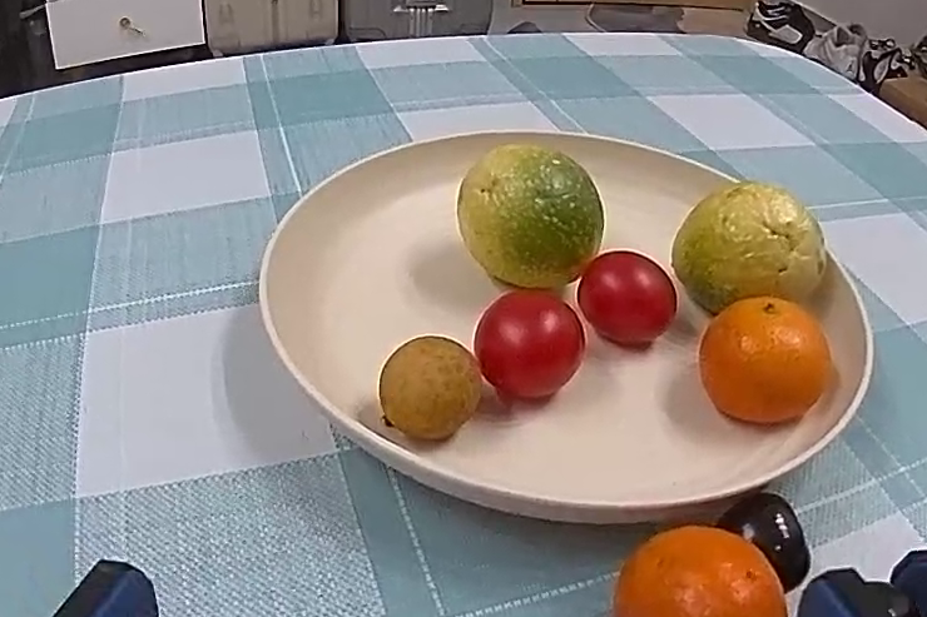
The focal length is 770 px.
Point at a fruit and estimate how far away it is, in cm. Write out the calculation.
Position in the image: (528, 208)
Opposite edges: (457, 216), (603, 216)
Apparent span = 603 − 457 = 146 px
Real span ≈ 4.7 cm
Distance from the camera = focal length × real span / apparent span = 770 × 4.7 / 146 = 24.8 cm
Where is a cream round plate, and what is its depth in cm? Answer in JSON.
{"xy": [367, 264], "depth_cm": 27.1}
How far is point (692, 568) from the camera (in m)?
0.14
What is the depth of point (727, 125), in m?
0.41
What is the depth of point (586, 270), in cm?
24.1
